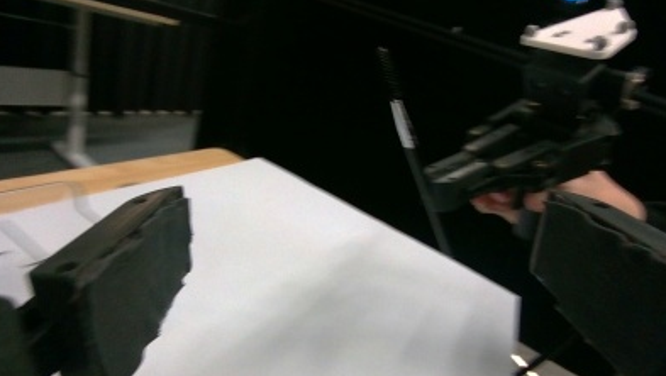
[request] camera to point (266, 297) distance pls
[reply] Maybe 37.4 cm.
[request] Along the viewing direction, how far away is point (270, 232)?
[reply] About 48.3 cm from the camera.
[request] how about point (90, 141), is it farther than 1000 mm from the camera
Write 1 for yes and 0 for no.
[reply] 1
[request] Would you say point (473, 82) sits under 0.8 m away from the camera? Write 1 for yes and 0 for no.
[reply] 0
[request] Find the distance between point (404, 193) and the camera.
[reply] About 128.5 cm.
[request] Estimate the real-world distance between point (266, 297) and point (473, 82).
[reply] It comes to 98.4 cm.
